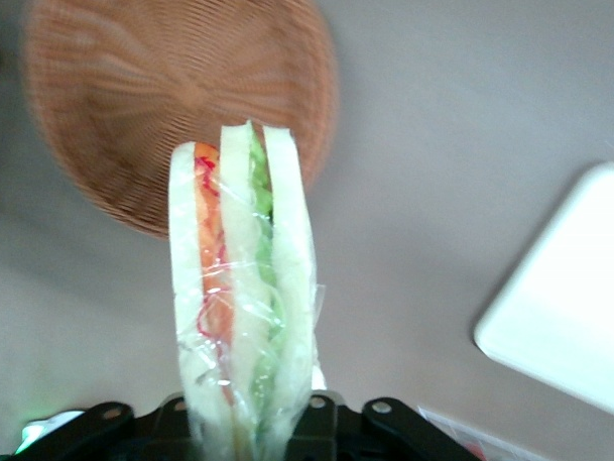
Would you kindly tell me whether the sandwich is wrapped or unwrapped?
The sandwich is wrapped in clear plastic.
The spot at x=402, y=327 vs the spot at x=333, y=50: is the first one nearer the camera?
no
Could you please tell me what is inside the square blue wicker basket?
The wicker basket is actually round and brown, and no contents are visible in it.
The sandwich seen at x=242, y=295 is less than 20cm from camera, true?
yes
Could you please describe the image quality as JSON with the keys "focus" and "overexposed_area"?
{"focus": "somewhat blurry", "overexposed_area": "the white object on the right"}
